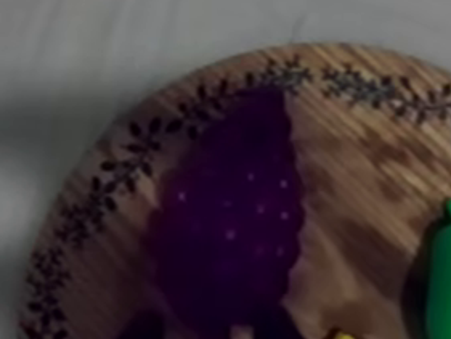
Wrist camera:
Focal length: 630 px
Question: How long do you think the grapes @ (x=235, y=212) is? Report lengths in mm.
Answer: I'd say 96 mm.

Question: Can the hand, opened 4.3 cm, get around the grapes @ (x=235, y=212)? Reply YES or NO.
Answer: NO

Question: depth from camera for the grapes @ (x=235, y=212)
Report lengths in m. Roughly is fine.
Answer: 0.25 m, roughly.

